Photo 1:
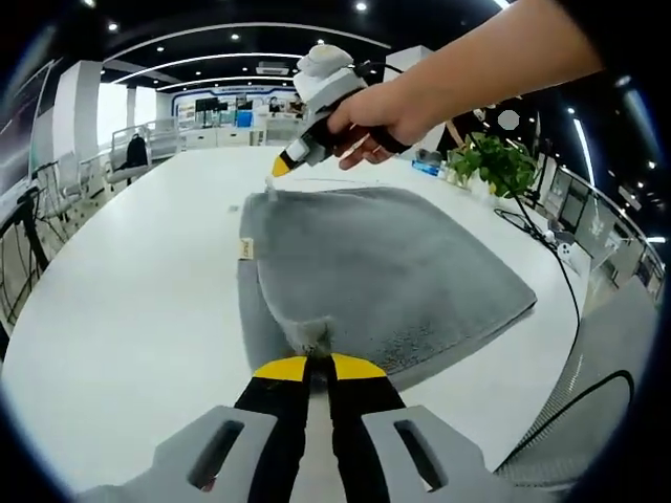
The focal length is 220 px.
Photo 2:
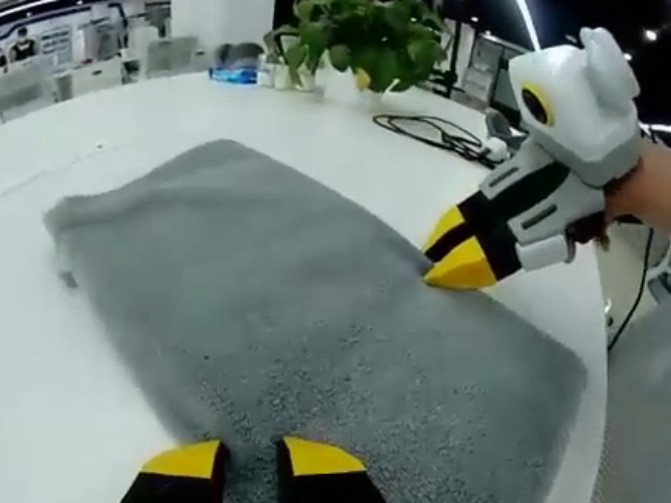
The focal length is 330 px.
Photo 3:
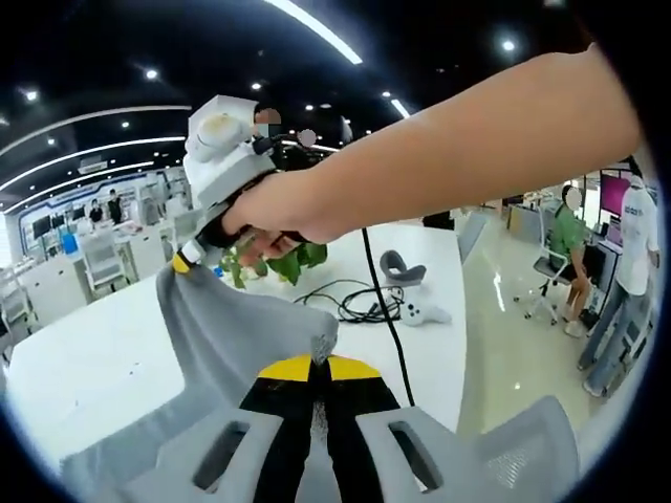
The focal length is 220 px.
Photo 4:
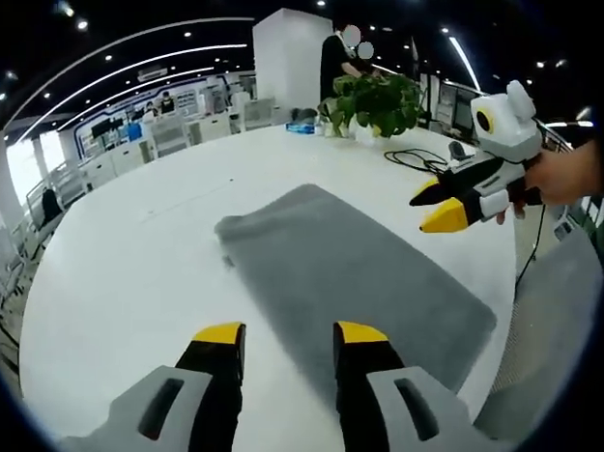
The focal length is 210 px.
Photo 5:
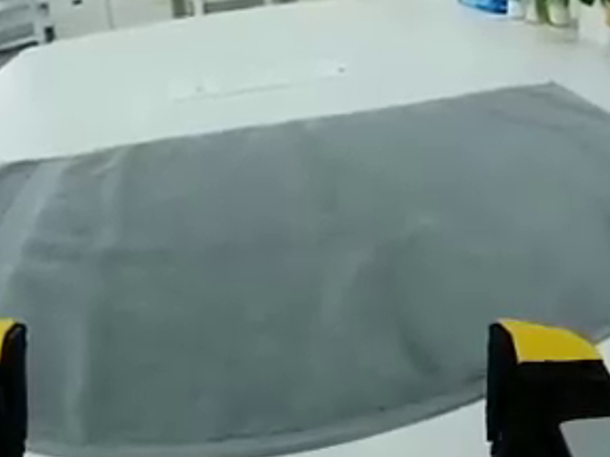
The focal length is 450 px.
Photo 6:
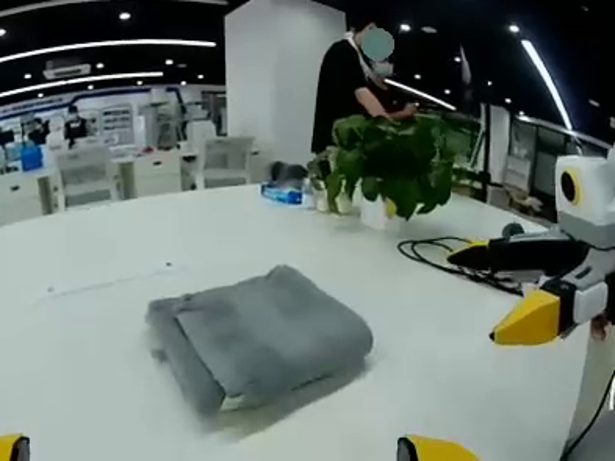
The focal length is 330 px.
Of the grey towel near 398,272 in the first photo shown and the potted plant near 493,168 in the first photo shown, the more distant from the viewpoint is the potted plant.
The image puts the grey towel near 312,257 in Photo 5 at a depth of 0.305 m.
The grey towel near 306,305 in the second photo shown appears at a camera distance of 0.157 m.
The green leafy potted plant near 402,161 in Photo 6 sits 0.707 m from the camera.
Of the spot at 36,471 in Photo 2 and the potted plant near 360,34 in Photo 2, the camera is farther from the potted plant near 360,34 in Photo 2.
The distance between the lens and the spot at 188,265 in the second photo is 0.159 m.
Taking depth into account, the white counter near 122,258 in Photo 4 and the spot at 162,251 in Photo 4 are 0.094 m apart.
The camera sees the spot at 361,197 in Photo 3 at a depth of 0.130 m.
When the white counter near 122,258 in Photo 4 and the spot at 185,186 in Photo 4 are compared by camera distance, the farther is the spot at 185,186 in Photo 4.
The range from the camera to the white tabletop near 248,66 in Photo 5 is 0.645 m.
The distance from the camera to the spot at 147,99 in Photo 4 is 3.830 m.
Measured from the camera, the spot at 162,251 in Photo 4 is 0.264 m away.
